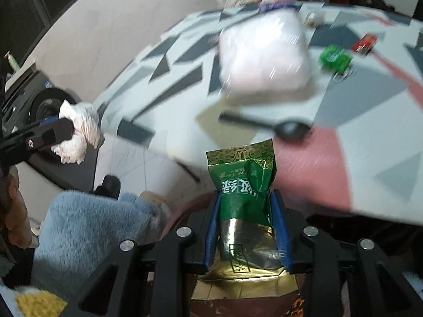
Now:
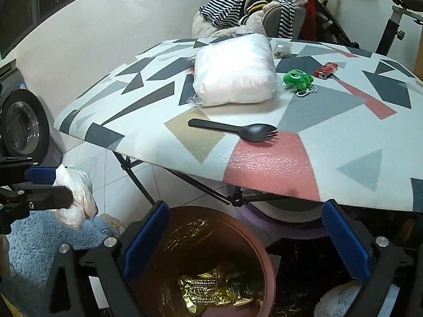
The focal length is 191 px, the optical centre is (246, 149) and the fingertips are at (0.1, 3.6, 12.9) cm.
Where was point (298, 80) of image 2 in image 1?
[335, 63]
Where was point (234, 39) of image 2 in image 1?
[261, 17]
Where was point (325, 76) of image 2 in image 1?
[364, 53]
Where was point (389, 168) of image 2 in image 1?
out of view
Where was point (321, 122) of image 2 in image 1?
[360, 115]
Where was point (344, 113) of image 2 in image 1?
[385, 102]
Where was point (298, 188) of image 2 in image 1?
[333, 196]
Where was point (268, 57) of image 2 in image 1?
[299, 39]
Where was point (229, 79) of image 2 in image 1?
[258, 68]
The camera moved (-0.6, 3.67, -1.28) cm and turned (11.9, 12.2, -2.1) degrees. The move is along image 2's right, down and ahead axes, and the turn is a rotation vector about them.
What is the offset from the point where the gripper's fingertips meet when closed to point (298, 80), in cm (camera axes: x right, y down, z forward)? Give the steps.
In image 1: (335, 63)
Lens distortion: too large to triangulate
Estimated depth ≈ 24.6 cm
Right of the camera ≈ 7.3 cm
Down from the camera ≈ -9.5 cm
From the fingertips = (right, down, depth) − fingertips = (7.3, -9.5, 24.6) − (0.1, 3.6, 12.9) = (7.2, -13.1, 11.7) cm
Is that point where the fingertips would close? no
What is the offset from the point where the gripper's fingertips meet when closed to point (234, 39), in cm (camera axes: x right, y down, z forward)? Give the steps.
In image 1: (261, 17)
Lens distortion: too large to triangulate
Estimated depth ≈ 23.1 cm
Right of the camera ≈ -1.6 cm
Down from the camera ≈ -15.1 cm
From the fingertips = (right, down, depth) − fingertips = (-1.6, -15.1, 23.1) − (0.1, 3.6, 12.9) = (-1.7, -18.7, 10.2) cm
Is that point where the fingertips would close? no
